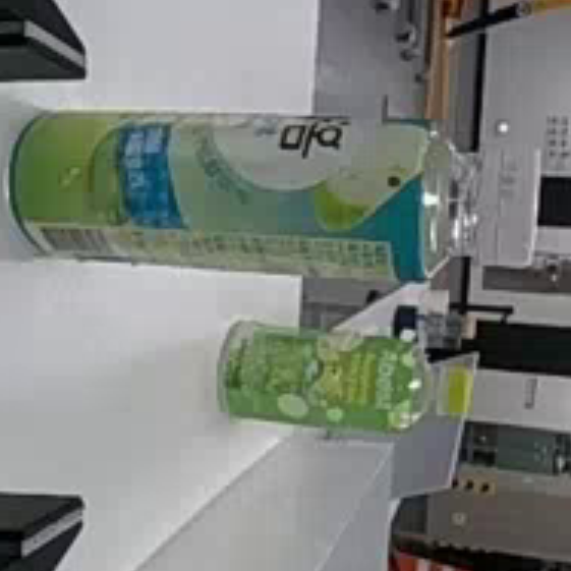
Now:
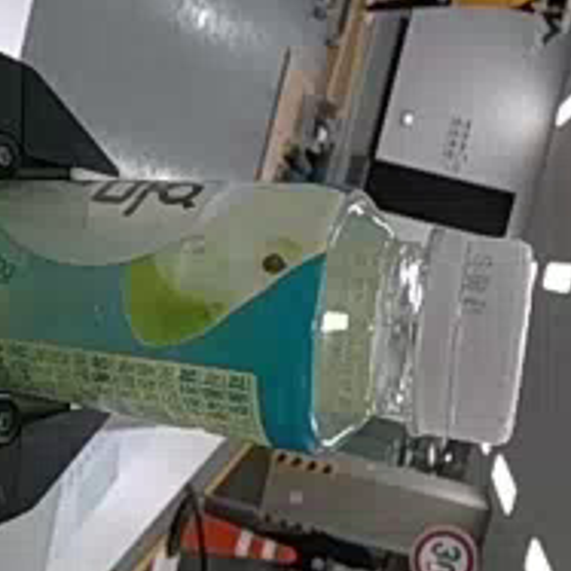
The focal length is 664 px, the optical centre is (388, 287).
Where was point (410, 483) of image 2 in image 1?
[569, 490]
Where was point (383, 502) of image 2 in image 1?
[546, 514]
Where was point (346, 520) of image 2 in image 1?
[512, 536]
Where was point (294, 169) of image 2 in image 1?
hidden
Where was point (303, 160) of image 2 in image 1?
hidden
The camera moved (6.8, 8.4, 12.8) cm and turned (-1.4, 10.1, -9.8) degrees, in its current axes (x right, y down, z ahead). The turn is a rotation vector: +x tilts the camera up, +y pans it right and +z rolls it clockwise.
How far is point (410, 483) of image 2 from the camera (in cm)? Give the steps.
Match in image 1: (569, 490)
Lens distortion: small
Without the rotation = (569, 490) rotated by (1.4, -10.1, 9.8) degrees = (413, 484)
Disparity in x = 413 − 410 = 3 px, too small to triangulate
Depth ≈ 802.3 cm
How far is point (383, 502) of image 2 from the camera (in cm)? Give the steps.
Match in image 1: (546, 514)
Lens distortion: small
Without the rotation = (546, 514) rotated by (1.4, -10.1, 9.8) degrees = (388, 505)
Disparity in x = 388 − 383 = 5 px, too small to triangulate
Depth ≈ 796.0 cm
